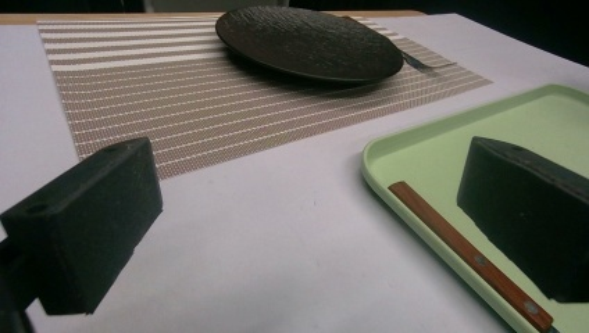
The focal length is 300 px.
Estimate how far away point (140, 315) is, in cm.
12.1
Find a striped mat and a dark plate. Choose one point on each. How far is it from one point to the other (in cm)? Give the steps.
Striped mat: at (209, 104), depth ~ 24.4 cm
Dark plate: at (309, 42), depth ~ 36.5 cm
Gap in the image plane ~ 13.3 cm
Depth gap = 36.5 - 24.4 = 12.1 cm
Total distance = sqrt(gap in the image plane**2 + depth gap**2) = sqrt(13.3**2 + 12.1**2) = 18.0 cm
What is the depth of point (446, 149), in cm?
24.9
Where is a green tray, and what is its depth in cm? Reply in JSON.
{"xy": [389, 149], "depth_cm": 22.9}
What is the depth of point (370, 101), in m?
0.296
